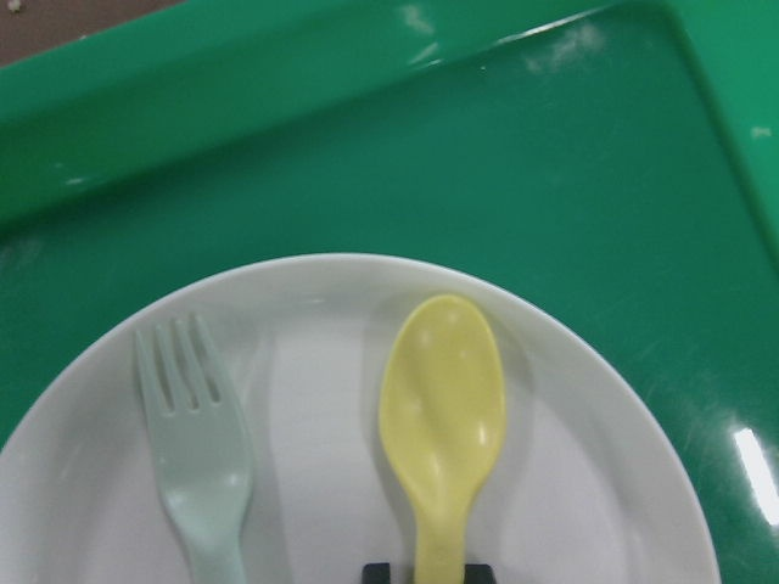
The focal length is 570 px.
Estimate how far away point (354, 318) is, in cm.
15.9
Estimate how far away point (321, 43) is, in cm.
14.7
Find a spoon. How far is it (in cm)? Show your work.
Pixel: (442, 406)
Edge pixels: (381, 439), (503, 439)
Apparent span = 503 - 381 = 122 px
Physical span ≈ 3.2 cm
Distance = focal length × physical span / apparent span = 570 × 3.2 / 122 = 15.0 cm
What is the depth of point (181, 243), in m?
0.163
